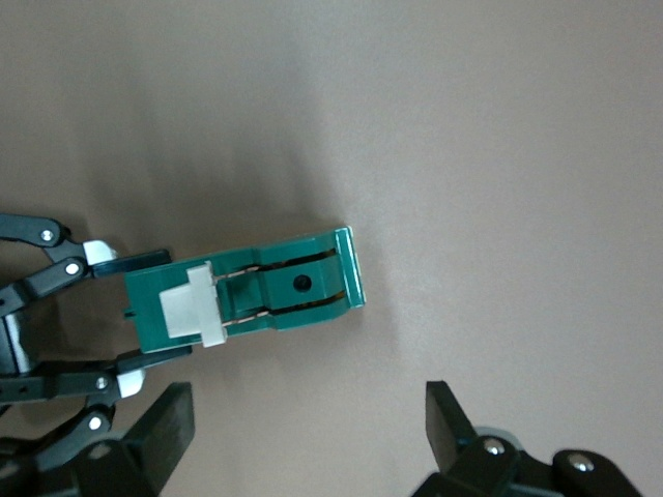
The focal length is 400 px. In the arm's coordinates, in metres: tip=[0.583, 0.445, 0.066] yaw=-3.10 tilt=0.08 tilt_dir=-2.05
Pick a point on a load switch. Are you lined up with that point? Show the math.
Load switch: pixel (280, 290)
Where the gripper would land: (309, 344)
Offset right in the picture ≈ -0.013 m
Offset up in the picture ≈ 0.040 m
Picture right, in the arm's axes = (cos(yaw), sin(yaw)) = (cos(-3.10), sin(-3.10)) = (-0.999, -0.042)
Picture up, in the arm's axes = (-sin(yaw), cos(yaw)) = (0.042, -0.999)
Move = offset right * picture right + offset up * picture up = -0.013 * (-0.999, -0.042) + 0.040 * (0.042, -0.999) = (0.015, -0.039) m
Goal = tip + move = (0.583, 0.445) + (0.015, -0.039) = (0.598, 0.406) m
Length of the move = sqrt(0.015^2 + (-0.039)^2) = 0.042 m
Lined up (within 0.02 m)? 0.042 >= 0.02, so no
